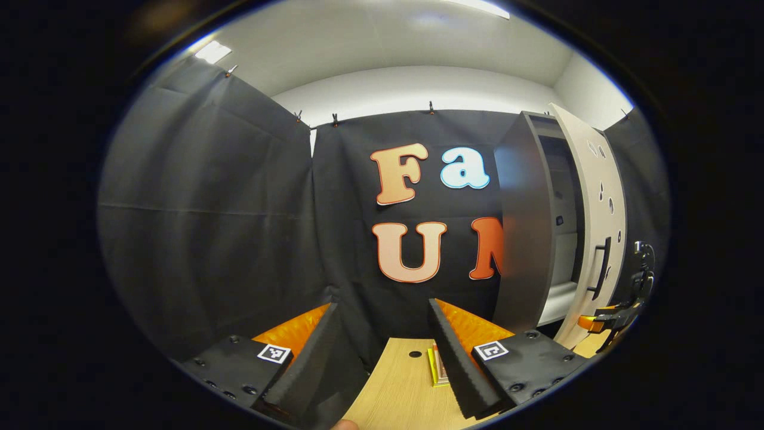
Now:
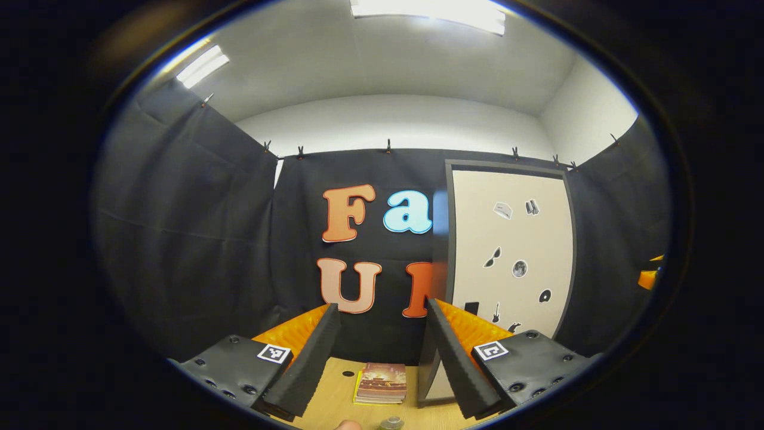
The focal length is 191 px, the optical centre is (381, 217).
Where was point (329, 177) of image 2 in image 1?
[374, 140]
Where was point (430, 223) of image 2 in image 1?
[489, 177]
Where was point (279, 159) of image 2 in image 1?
[312, 129]
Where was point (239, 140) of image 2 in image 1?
[270, 108]
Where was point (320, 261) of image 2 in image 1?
[376, 228]
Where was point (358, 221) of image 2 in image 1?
[414, 179]
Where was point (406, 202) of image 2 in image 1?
[460, 158]
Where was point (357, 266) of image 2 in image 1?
[419, 228]
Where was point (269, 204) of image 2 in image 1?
[309, 173]
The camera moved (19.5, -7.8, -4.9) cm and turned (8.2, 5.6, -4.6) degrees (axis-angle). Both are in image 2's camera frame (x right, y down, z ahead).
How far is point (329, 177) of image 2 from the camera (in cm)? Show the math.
Match in image 1: (374, 140)
Lens distortion: too large to triangulate
Estimated depth ≈ 107.0 cm
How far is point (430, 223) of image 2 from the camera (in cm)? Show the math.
Match in image 1: (489, 177)
Lens distortion: too large to triangulate
Estimated depth ≈ 89.2 cm
